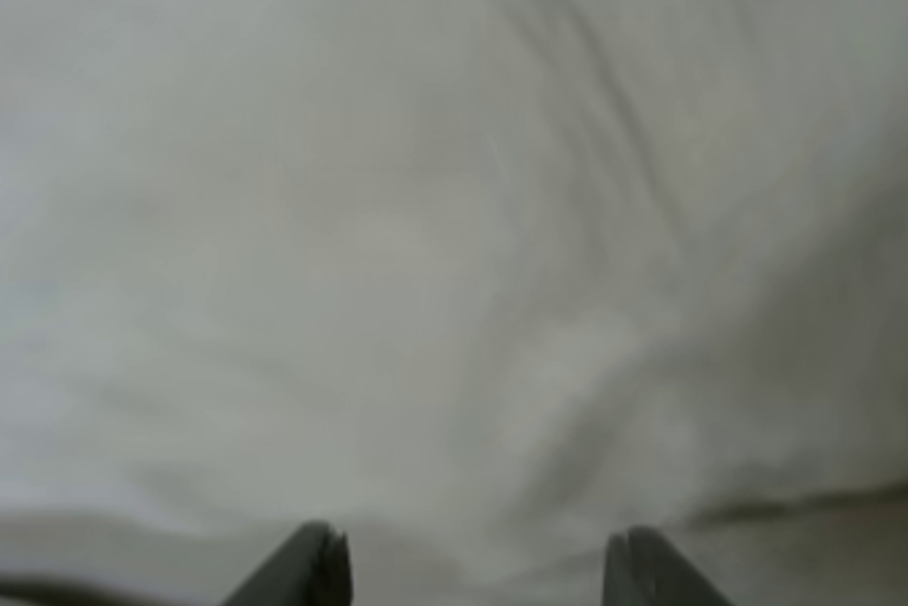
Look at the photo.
**Question:** For a straight-on approach to the grey fabric at (292, 172), what lateral and vertical repositioning does the gripper need first? In cm, please. No need to be exact. Use signs: + is right and down.
**Answer:** [-4, -1]

**Question:** How much reach is still needed along the approach axis to get level with the grey fabric at (292, 172)? In cm, please. No need to be exact.
**Answer:** 10

